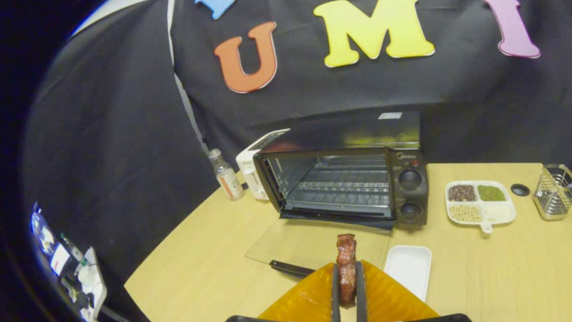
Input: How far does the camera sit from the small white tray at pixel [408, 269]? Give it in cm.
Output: Approximately 26.4cm.
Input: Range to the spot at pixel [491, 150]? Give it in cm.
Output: 48.1cm or so.
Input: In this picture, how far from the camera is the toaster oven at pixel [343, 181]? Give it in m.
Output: Around 0.524m.
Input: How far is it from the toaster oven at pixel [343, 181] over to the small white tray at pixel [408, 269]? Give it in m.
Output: It's about 0.299m.
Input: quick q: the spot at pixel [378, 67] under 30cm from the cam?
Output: no
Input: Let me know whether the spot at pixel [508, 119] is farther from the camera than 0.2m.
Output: yes
